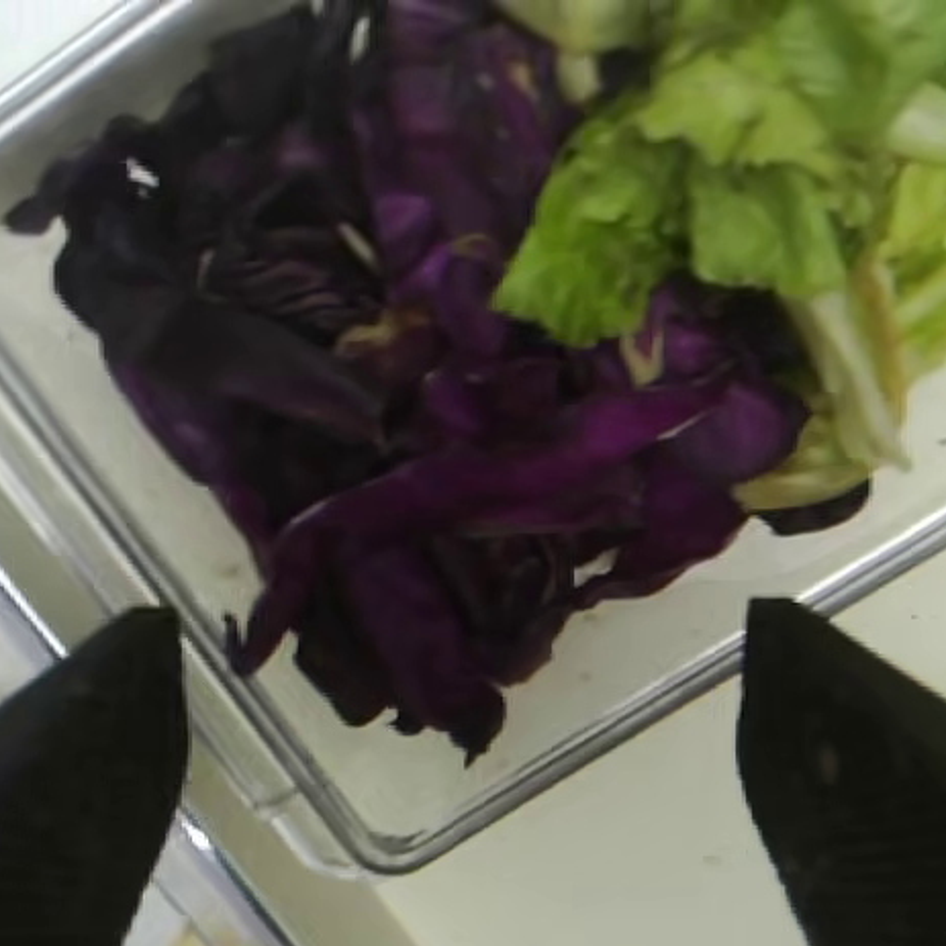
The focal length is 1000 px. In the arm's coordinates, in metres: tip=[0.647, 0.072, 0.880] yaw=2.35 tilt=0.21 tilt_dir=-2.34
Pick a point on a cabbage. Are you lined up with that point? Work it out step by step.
Cabbage: at (432, 468)
Going straight down, the gripper lands at: (460, 547)
Gap right in the picture: about -0.005 m
Gap up in the picture: about 0.016 m
Picture right, in the arm's axes = (cos(yaw), sin(yaw)) = (cos(2.35), sin(2.35)) = (-0.703, 0.711)
Picture up, in the arm's axes = (-sin(yaw), cos(yaw)) = (-0.711, -0.703)
Move = gap right * picture right + gap up * picture up = -0.005 * (-0.703, 0.711) + 0.016 * (-0.711, -0.703) = (-0.008, -0.015) m
Target = tip + move = (0.647, 0.072) + (-0.008, -0.015) = (0.639, 0.057) m
Length of the move = sqrt((-0.008)^2 + (-0.015)^2) = 0.017 m
Lined up (within 0.02 m)? 0.017 < 0.02, so yes
